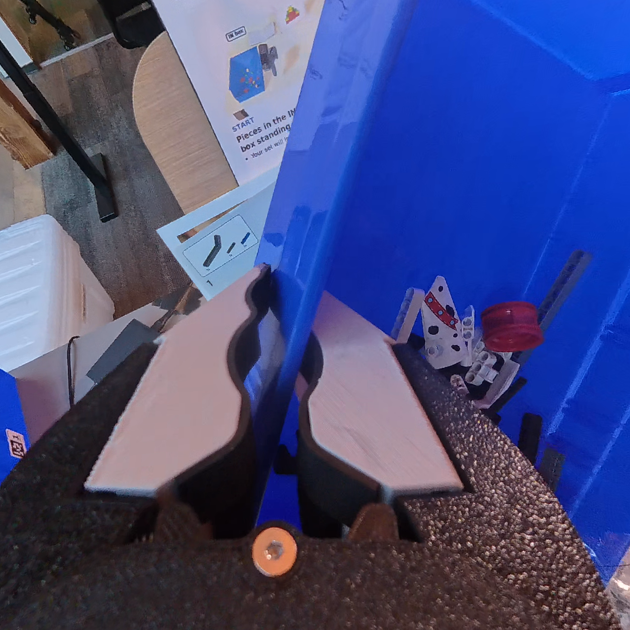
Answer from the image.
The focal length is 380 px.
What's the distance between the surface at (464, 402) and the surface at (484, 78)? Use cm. 18.3 cm
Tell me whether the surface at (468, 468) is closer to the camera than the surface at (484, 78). Yes
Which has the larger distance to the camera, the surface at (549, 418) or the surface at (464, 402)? The surface at (549, 418)
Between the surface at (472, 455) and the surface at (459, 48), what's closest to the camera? The surface at (472, 455)
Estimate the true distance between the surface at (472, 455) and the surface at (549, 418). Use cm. 20.9 cm
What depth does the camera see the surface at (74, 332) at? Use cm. 101.3 cm
